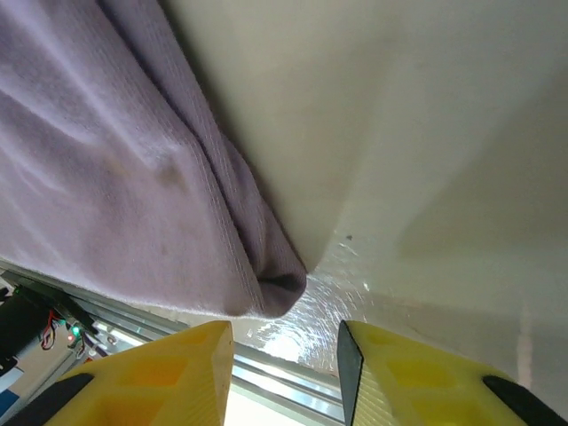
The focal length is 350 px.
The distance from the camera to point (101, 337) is 38 centimetres.
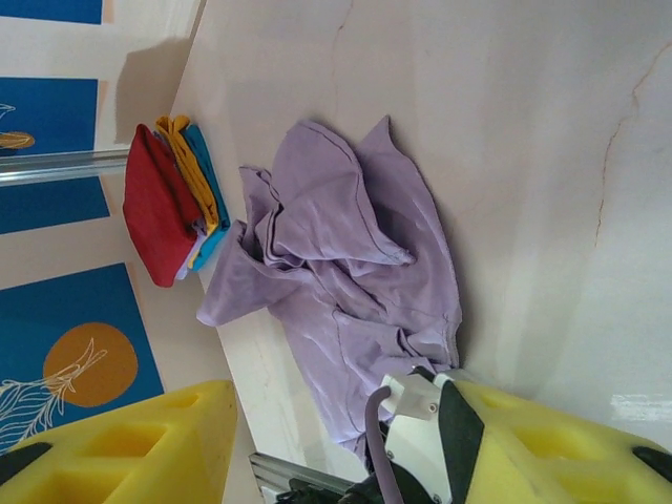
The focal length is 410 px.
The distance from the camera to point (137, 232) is 80 centimetres.
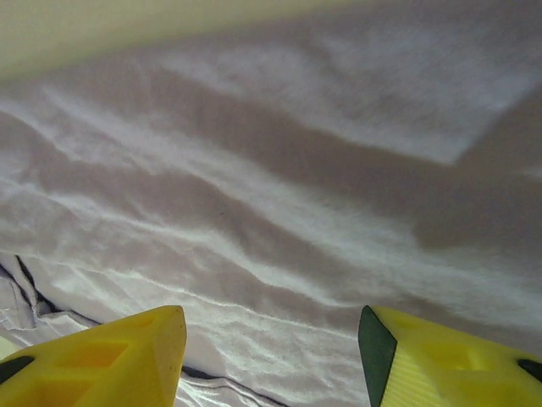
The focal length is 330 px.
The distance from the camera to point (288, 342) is 14 centimetres.
